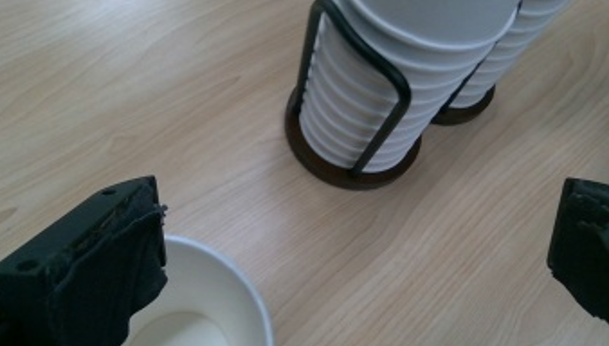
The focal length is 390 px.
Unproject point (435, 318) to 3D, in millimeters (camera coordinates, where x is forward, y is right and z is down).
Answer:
(254, 87, 97)

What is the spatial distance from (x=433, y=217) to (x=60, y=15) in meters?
0.330

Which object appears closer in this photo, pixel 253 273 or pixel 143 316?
pixel 143 316

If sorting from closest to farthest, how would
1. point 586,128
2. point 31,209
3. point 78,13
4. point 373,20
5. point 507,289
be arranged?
1. point 373,20
2. point 31,209
3. point 507,289
4. point 78,13
5. point 586,128

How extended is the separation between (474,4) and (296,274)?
18.1 cm

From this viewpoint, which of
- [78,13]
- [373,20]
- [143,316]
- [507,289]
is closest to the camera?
[373,20]

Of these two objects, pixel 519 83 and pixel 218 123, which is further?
pixel 519 83

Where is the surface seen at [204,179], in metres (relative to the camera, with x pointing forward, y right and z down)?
(0.273, -0.069, 0.005)

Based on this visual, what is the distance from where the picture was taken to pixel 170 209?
0.260 m

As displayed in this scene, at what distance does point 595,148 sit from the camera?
0.345m

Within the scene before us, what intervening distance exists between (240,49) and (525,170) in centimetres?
25.8

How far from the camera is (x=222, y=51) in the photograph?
0.326 meters

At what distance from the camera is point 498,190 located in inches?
12.12

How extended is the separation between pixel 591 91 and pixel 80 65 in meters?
0.458

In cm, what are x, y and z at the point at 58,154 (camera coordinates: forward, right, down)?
(26.5, -16.4, -1.2)

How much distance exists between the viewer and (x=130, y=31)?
12.58 inches

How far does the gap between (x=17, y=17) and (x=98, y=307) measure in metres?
0.336

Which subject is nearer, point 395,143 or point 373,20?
point 373,20

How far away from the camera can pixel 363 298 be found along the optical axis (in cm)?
25.3

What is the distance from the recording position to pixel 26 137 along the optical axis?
266 mm

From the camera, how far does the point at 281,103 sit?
31.2 cm

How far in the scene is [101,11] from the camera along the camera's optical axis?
324mm
